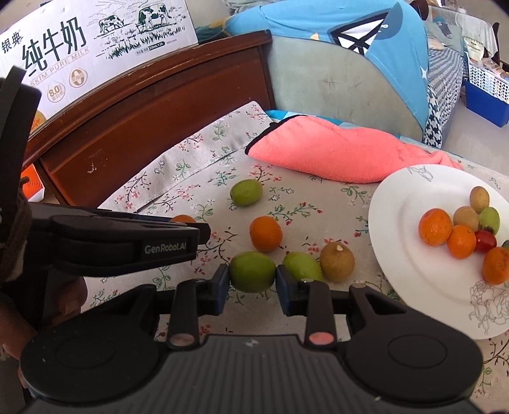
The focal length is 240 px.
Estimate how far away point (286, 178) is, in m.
0.292
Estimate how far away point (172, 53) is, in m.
0.337
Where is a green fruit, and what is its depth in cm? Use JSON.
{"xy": [251, 269], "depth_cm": 13.1}
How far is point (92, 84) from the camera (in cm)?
27.0
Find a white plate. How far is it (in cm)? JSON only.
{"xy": [448, 288], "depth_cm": 13.6}
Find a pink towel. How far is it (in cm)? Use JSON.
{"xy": [304, 144], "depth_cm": 29.5}
